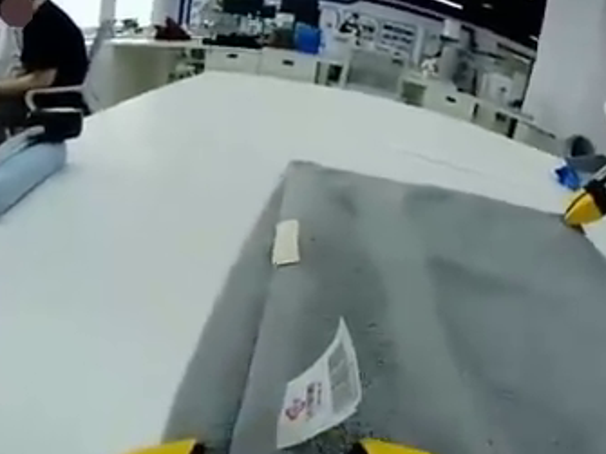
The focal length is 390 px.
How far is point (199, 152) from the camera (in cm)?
37.7
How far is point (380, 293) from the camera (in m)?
0.194
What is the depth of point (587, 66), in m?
2.172
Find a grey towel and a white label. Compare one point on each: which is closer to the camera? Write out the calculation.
Grey towel: pixel (512, 359), depth ≈ 17.0 cm
White label: pixel (324, 395), depth ≈ 12.0 cm
Comparison: 12.0 < 17.0
Closer to the camera: white label
